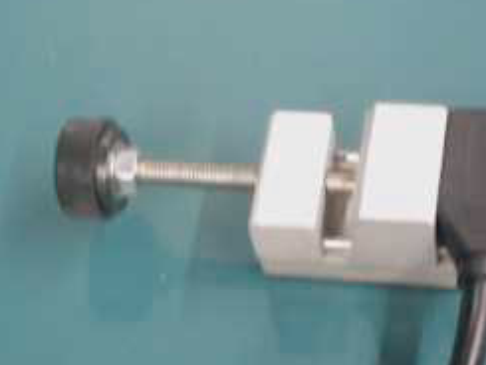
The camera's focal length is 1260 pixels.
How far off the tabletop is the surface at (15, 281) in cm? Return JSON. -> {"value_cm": 0.0}
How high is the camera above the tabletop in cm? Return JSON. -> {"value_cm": 20.2}
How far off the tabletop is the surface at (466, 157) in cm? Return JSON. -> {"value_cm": 2.2}
